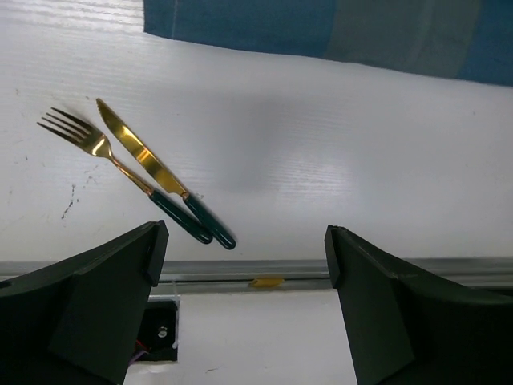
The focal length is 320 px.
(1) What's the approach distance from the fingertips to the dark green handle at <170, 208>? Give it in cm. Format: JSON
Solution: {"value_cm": 10.7}
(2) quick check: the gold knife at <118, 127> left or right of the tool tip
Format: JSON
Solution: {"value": "left"}
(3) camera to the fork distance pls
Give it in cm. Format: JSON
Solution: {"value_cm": 26.9}
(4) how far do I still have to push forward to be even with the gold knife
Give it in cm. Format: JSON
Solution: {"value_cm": 13.9}
